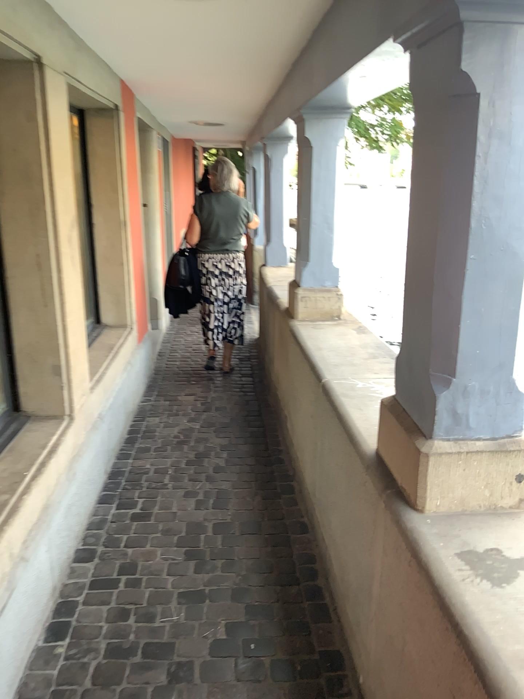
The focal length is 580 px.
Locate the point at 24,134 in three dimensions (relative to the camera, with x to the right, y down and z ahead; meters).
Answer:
(-0.87, -0.76, 2.13)

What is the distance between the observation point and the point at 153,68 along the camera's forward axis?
331 cm

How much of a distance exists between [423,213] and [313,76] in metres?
1.38

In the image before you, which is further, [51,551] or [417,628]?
[51,551]

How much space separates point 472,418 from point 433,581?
0.39 metres

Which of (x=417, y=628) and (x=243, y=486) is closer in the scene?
(x=417, y=628)

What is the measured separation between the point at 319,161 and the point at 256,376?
6.33 feet

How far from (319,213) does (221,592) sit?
1.95 meters

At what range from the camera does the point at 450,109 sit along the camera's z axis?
1214 mm

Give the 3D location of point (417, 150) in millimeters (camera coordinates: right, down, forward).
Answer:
(350, -428, 1300)

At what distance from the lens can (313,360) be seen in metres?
2.57

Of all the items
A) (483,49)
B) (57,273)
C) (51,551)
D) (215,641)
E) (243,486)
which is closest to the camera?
(483,49)

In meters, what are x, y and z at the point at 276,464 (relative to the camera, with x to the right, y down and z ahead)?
(0.08, 0.66, 3.14)

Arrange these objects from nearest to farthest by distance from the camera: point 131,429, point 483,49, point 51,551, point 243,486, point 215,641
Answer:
point 483,49 < point 215,641 < point 51,551 < point 243,486 < point 131,429

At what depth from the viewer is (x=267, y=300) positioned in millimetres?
4086

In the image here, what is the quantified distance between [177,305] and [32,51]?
2.56 metres

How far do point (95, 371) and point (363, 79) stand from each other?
79.7 inches

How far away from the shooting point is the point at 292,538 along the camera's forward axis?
249 cm

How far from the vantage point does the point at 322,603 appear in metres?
2.08

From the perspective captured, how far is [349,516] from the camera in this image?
5.91 ft

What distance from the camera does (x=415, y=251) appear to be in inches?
52.0

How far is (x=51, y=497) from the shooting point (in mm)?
2178

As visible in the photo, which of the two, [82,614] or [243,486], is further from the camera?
[243,486]
